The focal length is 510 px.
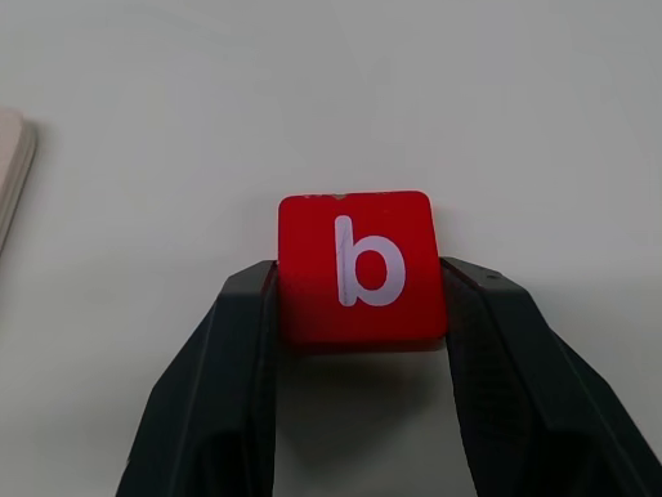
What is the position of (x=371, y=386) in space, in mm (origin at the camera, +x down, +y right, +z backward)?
(28, 8, -105)

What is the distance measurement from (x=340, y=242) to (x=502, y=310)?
33mm

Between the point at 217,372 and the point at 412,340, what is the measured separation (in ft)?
0.130

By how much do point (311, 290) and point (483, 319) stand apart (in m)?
0.031

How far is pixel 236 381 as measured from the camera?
0.063 m

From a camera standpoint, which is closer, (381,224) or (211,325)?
(211,325)

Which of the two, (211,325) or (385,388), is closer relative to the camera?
(211,325)

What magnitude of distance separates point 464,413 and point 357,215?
0.039 metres

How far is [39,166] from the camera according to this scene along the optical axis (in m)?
0.113

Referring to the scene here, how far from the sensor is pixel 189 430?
0.194 ft

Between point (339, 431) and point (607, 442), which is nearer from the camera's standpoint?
point (607, 442)

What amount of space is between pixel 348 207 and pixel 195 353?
43 millimetres

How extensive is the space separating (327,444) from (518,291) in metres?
0.047

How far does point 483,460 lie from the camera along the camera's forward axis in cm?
7.6

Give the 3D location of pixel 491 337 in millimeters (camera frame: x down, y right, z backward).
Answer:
(12, 22, -72)

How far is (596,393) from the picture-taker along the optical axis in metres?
0.066

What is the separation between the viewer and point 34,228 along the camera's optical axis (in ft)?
0.352

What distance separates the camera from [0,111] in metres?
0.113

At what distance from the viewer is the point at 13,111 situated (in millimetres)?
114

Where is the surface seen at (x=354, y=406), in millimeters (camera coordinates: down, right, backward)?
(32, 5, -103)

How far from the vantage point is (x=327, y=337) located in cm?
9.0
